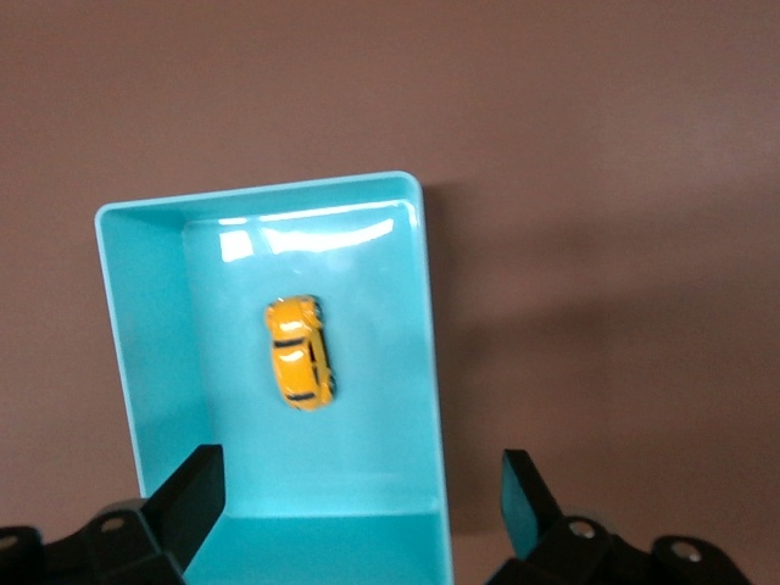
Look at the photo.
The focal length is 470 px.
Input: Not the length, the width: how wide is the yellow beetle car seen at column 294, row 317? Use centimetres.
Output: About 4.7 centimetres
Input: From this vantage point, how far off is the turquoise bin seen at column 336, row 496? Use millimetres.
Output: About 465 millimetres
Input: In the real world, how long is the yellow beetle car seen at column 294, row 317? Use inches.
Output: About 4.0 inches
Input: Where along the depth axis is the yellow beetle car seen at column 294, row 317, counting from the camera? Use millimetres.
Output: About 419 millimetres
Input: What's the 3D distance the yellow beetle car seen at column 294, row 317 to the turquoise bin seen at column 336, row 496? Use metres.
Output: About 0.187 metres
